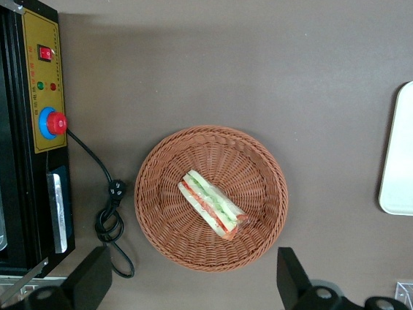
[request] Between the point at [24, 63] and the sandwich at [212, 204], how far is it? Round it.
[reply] 38 cm
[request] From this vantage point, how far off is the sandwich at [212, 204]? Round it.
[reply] 50 cm
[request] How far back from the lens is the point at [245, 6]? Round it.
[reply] 52 cm
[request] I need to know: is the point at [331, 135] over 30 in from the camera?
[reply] no
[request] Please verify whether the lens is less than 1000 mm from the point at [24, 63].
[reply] yes
